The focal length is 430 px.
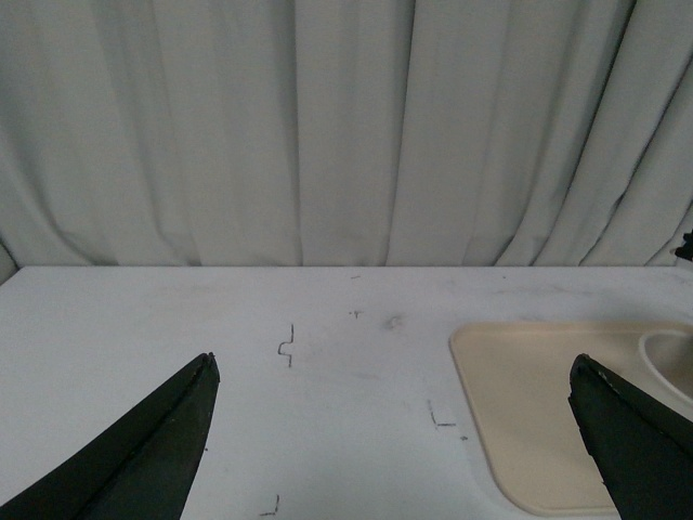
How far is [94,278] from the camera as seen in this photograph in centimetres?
59.3

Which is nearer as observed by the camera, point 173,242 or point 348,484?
point 348,484

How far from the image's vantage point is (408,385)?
0.434 m

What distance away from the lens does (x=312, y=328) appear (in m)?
0.509

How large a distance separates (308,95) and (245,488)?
38.5 cm

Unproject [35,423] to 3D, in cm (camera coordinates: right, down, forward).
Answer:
(-28.2, 14.2, 38.8)

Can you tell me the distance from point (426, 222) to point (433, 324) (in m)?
0.142

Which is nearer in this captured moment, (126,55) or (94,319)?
(126,55)

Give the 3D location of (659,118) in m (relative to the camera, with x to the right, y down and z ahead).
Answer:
(0.369, -0.174, 0.504)

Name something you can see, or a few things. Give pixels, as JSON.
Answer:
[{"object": "plate", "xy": [531, 380]}]

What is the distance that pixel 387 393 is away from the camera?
424mm

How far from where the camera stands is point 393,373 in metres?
0.449

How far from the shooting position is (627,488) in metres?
0.083

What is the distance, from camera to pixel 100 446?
0.228 ft

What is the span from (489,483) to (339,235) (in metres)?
0.350

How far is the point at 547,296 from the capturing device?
0.578m

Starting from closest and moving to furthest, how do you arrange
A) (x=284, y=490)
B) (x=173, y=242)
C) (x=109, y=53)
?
(x=284, y=490), (x=109, y=53), (x=173, y=242)

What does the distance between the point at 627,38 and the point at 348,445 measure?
0.502 meters
